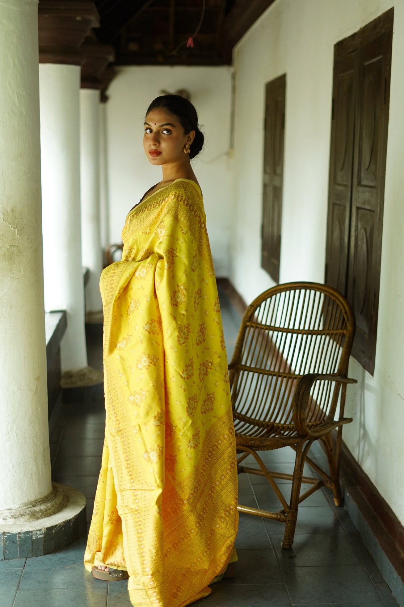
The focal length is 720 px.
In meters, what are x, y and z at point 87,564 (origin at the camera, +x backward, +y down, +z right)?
(-2.92, 1.05, -0.46)

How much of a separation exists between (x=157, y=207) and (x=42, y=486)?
4.45 feet

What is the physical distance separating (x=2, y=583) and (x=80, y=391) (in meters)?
2.48

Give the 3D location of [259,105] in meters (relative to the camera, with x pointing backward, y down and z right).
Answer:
(-7.50, -2.05, 0.60)

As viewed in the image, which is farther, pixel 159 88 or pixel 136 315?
pixel 159 88

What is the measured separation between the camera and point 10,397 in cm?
299

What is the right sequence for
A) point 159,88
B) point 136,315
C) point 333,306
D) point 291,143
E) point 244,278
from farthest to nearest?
point 159,88 > point 244,278 > point 291,143 > point 333,306 > point 136,315

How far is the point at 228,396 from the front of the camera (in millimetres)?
2783

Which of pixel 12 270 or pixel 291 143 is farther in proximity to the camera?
pixel 291 143

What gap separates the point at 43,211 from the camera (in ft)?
16.5

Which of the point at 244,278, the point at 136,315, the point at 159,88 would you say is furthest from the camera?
the point at 159,88

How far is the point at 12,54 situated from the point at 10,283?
35.0 inches

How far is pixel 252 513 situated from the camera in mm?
3290

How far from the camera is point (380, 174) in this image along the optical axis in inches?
127

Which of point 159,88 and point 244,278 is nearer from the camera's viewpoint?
point 244,278

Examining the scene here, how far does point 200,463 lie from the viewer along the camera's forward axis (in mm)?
2737

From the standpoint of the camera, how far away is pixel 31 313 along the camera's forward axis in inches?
118

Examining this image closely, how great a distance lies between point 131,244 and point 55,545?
1.36 metres

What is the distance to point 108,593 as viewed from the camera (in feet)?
9.10

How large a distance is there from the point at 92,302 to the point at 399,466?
4858mm

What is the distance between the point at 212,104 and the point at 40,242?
25.2 feet

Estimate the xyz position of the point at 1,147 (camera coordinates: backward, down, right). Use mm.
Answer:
(-2840, -611, -787)

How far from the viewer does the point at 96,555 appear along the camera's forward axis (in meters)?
2.89
